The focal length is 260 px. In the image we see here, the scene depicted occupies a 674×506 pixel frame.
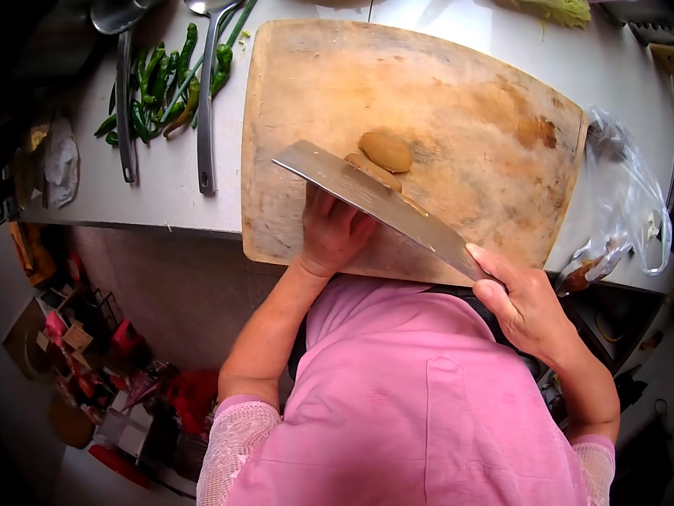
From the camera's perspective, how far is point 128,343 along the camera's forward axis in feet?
4.915

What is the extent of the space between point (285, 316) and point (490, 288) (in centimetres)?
22.0

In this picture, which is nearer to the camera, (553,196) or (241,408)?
(241,408)

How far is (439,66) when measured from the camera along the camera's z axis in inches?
8.38

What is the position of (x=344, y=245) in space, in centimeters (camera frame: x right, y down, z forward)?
(0.7, -0.7, 25.2)

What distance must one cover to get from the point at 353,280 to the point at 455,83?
32.4 centimetres

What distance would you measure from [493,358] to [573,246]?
0.342 m

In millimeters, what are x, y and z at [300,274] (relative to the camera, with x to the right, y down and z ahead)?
(-42, 24, 292)

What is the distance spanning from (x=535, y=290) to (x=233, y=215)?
1.176ft

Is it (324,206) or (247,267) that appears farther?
(247,267)

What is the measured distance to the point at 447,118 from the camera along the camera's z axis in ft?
0.790

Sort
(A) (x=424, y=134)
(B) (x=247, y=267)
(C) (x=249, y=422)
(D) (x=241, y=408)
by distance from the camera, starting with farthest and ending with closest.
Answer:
(B) (x=247, y=267), (A) (x=424, y=134), (D) (x=241, y=408), (C) (x=249, y=422)

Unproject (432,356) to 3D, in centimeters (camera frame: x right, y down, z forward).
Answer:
(8.4, 9.2, 20.7)

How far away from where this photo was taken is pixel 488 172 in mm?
263

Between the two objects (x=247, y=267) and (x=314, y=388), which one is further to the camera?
(x=247, y=267)

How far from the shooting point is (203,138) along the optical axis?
0.276m

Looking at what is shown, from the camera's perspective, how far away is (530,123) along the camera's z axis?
0.227 m

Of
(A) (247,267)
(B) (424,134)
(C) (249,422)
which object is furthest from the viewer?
(A) (247,267)

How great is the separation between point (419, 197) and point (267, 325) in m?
0.233

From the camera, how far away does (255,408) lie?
222mm

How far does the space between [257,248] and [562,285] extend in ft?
1.699

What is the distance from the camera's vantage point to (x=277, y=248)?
1.092 feet

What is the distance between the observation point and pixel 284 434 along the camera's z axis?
0.162m
